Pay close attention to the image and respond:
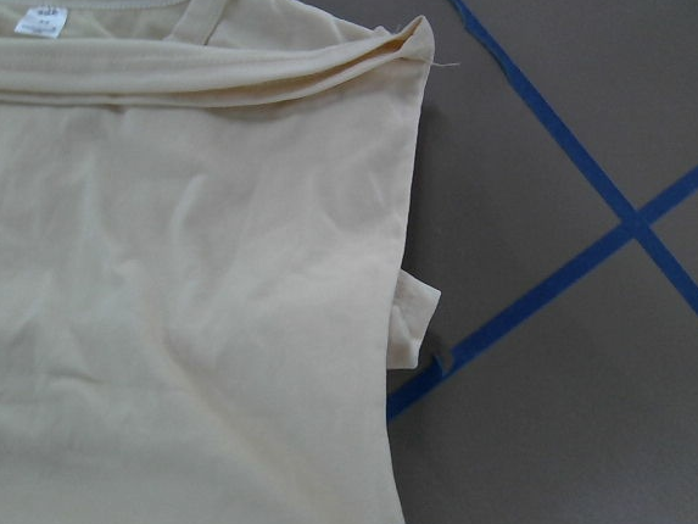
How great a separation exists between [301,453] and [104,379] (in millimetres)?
95

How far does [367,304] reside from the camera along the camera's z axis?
0.843 ft

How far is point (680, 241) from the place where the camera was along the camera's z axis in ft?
0.933

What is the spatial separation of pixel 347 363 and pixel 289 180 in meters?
0.098

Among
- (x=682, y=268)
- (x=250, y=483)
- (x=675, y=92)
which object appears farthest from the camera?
(x=675, y=92)

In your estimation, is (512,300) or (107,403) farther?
(512,300)

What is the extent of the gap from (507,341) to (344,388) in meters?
0.086

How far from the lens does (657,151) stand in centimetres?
29.4

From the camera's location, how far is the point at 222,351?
0.254 m

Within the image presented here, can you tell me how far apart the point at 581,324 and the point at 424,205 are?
0.098 metres

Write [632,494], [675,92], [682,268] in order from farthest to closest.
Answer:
[675,92] > [682,268] > [632,494]

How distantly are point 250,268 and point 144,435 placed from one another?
0.086 m

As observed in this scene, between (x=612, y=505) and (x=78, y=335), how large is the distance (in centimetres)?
25.7

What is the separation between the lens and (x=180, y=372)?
254mm

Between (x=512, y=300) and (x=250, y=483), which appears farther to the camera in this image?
(x=512, y=300)

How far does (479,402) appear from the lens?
26.6 centimetres

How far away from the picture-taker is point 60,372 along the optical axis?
0.257 m

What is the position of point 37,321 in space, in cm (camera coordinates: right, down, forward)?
(-14.3, 2.7, 26.3)

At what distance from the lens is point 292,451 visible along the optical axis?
23.8cm

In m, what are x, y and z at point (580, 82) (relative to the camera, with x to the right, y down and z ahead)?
(0.126, -0.098, 0.302)

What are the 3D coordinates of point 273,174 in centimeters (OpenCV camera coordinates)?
(-3.8, -4.4, 28.6)

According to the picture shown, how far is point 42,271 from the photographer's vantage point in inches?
10.76
